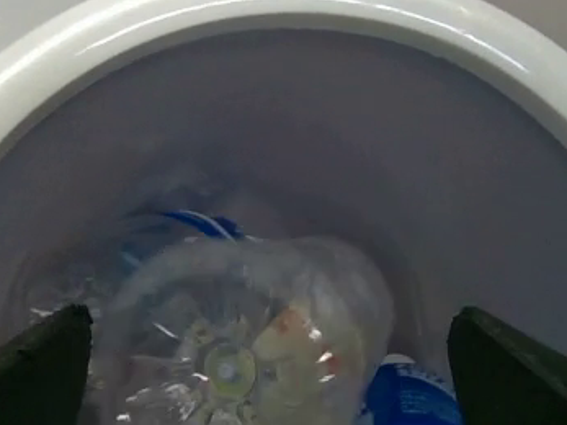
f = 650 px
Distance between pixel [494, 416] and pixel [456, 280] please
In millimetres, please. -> ~166 millimetres
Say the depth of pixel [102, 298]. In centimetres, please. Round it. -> ~24 centimetres
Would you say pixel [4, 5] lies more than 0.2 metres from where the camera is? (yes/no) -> yes
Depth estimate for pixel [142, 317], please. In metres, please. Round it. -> ~0.25 metres
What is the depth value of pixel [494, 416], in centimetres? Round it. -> ~12 centimetres
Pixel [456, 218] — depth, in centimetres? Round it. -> ~26 centimetres
